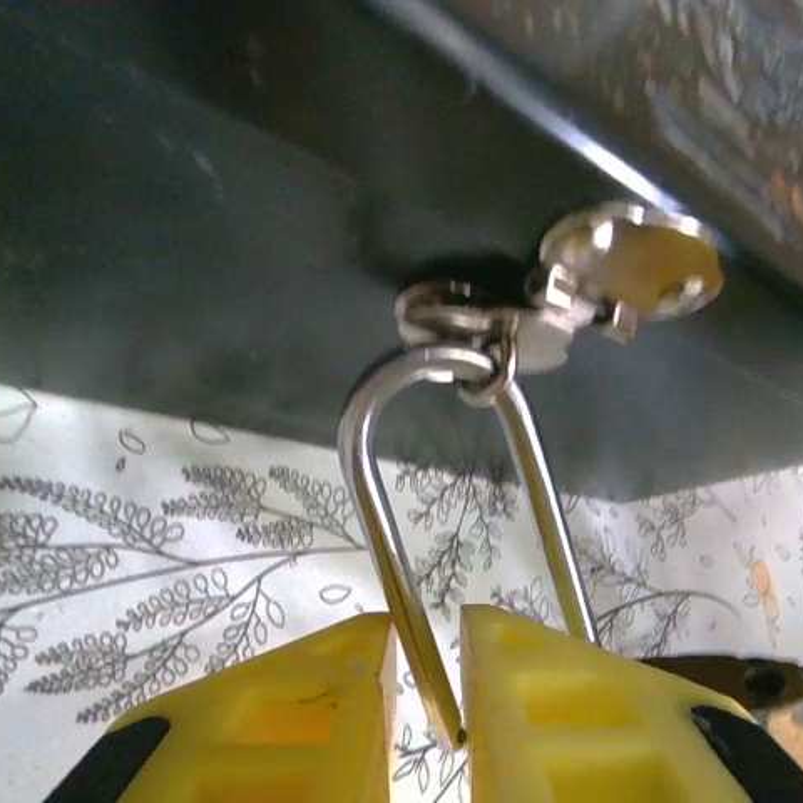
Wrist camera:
Q: What offset, measured in the gripper's frame, separates the fingertips from the metal clasp? Measure in centimeters.
A: Right by 0.6 centimetres; up by 4.1 centimetres; forward by 0.1 centimetres.
